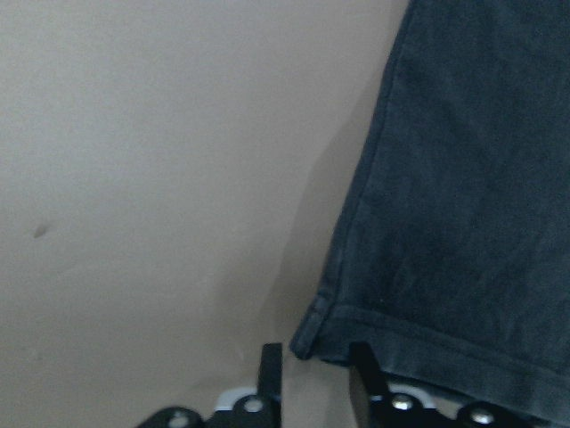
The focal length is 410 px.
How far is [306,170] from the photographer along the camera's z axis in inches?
6.31

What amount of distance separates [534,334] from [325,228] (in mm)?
106

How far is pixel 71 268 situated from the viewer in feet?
0.445

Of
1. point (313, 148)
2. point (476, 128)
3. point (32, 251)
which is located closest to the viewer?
point (32, 251)

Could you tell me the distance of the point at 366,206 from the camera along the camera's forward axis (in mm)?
169

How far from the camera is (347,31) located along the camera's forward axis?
6.54 inches

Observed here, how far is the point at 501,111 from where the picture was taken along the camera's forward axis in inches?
7.44

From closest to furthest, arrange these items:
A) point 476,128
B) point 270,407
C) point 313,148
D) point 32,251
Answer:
point 270,407, point 32,251, point 313,148, point 476,128

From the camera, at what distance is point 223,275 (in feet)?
0.490

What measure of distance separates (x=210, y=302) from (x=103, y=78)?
85 millimetres

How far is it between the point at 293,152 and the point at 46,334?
4.11 inches

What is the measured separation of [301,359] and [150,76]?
0.117 m

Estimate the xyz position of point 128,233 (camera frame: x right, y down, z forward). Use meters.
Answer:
(-0.053, 0.006, 0.141)

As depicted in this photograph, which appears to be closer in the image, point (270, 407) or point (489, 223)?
point (270, 407)

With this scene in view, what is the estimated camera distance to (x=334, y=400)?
6.47 inches

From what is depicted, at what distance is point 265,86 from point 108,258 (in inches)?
3.28

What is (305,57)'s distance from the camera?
16.1 centimetres

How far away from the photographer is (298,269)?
158mm

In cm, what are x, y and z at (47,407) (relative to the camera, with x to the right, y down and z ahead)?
(-7.5, 6.1, 13.1)

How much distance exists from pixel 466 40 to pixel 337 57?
6.6cm

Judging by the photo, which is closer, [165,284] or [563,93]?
[165,284]

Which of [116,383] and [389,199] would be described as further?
[389,199]

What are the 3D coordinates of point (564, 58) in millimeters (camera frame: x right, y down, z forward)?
(133, -75, 196)
